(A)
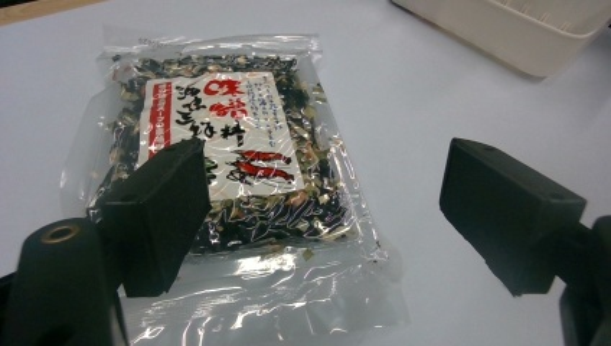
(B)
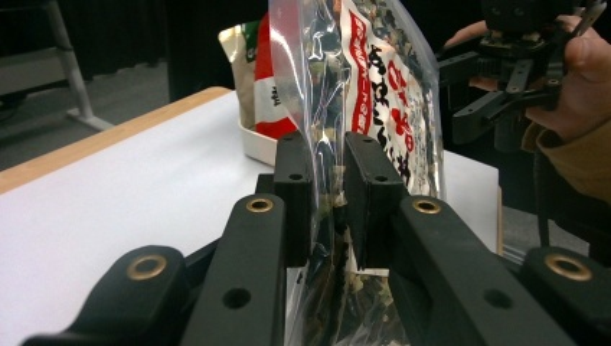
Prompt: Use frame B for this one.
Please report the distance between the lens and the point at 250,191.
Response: Roughly 39.3 centimetres.

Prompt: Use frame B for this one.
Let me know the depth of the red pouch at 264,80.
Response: 37.9 centimetres or so.

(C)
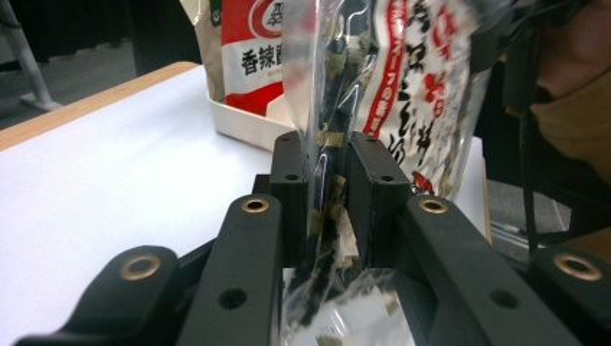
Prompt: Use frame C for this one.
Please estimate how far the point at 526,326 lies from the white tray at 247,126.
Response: Approximately 35.8 centimetres.

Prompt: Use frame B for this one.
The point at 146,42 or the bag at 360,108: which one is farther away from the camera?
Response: I'd go with the point at 146,42.

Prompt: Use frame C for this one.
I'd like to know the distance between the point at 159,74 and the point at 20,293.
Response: It comes to 44.7 centimetres.

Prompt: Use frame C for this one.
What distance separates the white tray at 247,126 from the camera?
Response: It's roughly 37.9 centimetres from the lens.

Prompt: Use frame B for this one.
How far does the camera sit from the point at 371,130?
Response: About 11.6 centimetres from the camera.

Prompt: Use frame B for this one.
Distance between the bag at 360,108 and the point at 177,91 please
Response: Roughly 157.5 centimetres in a straight line.

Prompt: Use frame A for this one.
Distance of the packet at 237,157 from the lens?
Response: The packet at 237,157 sits about 20.4 centimetres away.

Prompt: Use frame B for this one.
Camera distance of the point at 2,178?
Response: Its depth is about 38.0 centimetres.

